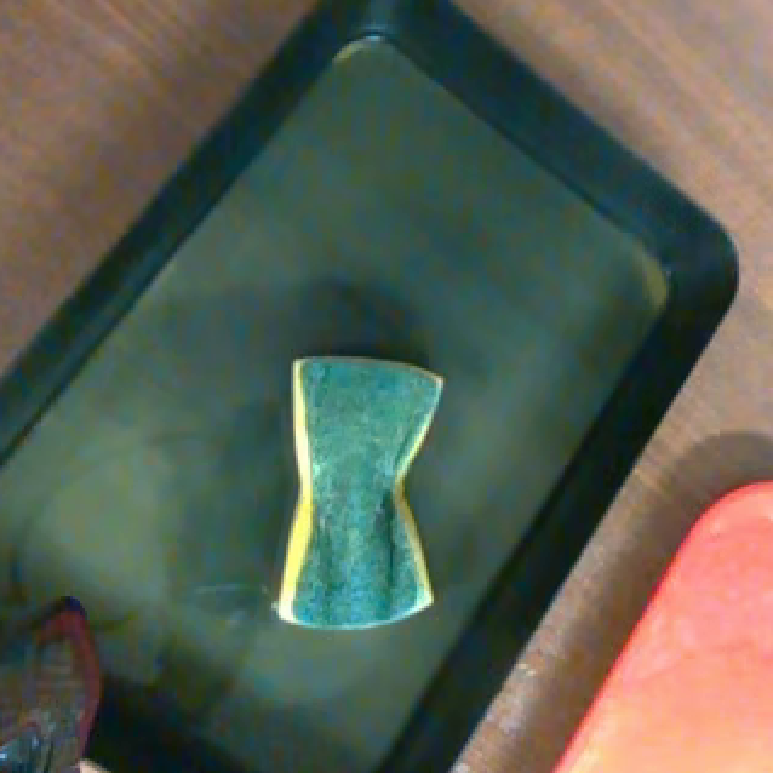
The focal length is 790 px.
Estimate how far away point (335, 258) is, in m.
0.306
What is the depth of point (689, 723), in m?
0.330
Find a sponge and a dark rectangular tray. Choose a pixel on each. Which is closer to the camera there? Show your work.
Sponge: pixel (367, 398), depth ≈ 27.4 cm
Dark rectangular tray: pixel (403, 216), depth ≈ 31.5 cm
Depths: 27.4 < 31.5
Closer to the camera: sponge
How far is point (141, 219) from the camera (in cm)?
25.3
